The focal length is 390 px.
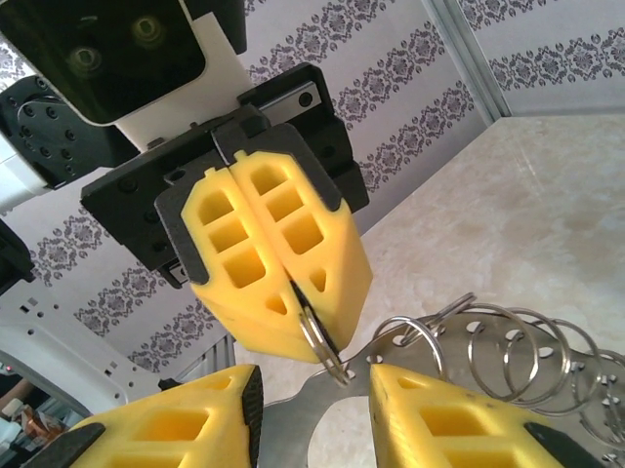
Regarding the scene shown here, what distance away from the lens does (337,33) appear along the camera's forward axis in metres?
0.702

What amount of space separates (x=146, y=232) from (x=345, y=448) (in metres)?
0.361

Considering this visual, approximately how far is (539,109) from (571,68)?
4.64 inches

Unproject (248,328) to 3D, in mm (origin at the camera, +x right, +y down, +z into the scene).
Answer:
(-18, 25, 108)

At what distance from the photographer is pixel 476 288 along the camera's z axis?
0.468 metres

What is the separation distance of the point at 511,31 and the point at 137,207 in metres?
0.738

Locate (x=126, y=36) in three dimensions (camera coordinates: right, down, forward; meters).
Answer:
(-0.051, -0.056, 0.105)

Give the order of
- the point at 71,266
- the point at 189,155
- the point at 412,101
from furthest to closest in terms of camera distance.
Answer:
the point at 412,101
the point at 71,266
the point at 189,155

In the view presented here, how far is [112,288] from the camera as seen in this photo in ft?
2.380

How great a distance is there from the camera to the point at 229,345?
0.763 m

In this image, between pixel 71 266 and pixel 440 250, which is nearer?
pixel 440 250

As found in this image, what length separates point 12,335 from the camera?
36.5cm

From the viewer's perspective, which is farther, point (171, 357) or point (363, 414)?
point (171, 357)

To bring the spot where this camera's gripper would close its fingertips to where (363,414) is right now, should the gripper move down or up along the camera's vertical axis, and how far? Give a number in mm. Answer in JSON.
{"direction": "down", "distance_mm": 164}

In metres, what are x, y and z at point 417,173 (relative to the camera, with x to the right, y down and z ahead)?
(0.222, -0.138, 0.815)

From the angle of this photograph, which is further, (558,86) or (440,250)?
(558,86)

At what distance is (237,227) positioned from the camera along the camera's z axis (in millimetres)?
118

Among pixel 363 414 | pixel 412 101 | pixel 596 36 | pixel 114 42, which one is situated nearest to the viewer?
pixel 114 42

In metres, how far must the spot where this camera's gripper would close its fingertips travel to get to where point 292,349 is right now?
0.015

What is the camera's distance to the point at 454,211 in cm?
62.5

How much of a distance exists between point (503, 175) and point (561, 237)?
0.639 ft

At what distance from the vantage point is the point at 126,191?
138 mm

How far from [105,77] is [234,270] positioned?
0.067 metres

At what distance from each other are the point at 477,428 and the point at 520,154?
662mm

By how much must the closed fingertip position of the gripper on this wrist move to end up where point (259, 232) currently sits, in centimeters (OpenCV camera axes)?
(-1.6, -3.7, 2.1)

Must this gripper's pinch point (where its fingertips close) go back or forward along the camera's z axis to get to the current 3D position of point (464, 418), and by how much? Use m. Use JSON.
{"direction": "back", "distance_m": 0.023}

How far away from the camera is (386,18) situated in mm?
714
